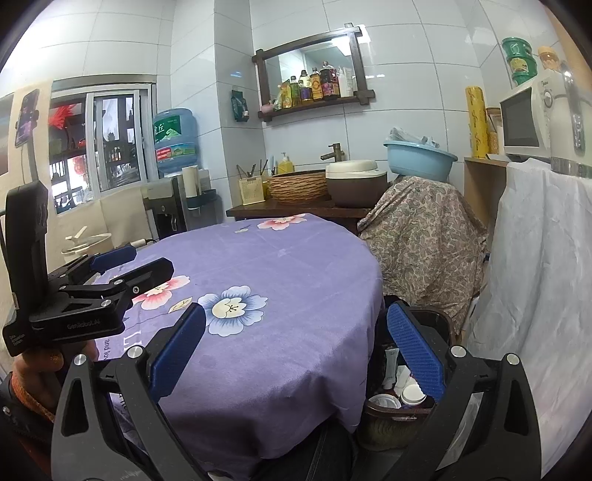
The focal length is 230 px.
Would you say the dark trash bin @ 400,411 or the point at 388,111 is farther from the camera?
the point at 388,111

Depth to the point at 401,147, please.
around 80.0 cm

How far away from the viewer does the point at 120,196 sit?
around 105.8 cm

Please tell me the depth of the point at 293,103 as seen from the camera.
around 121.0 cm

